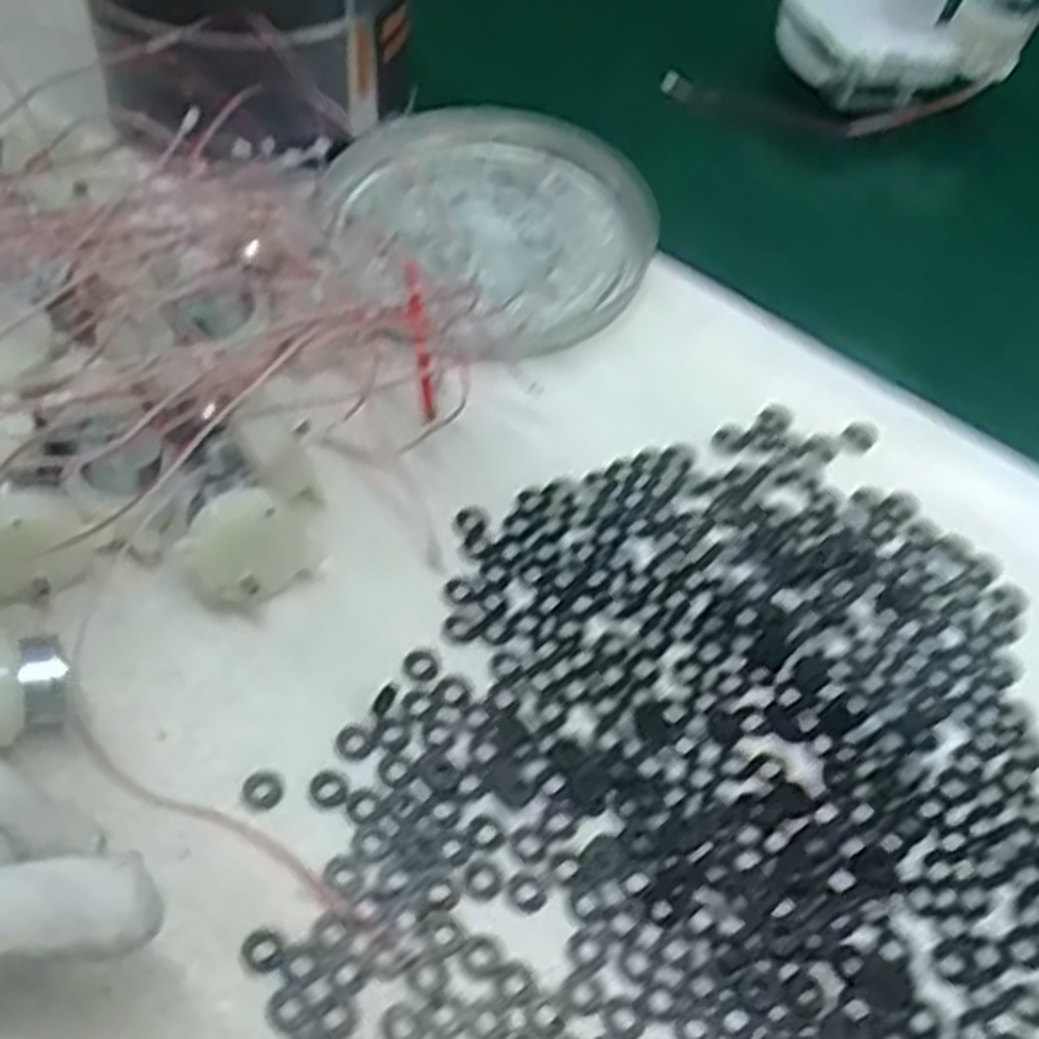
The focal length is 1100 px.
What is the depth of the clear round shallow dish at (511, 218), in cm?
43.6
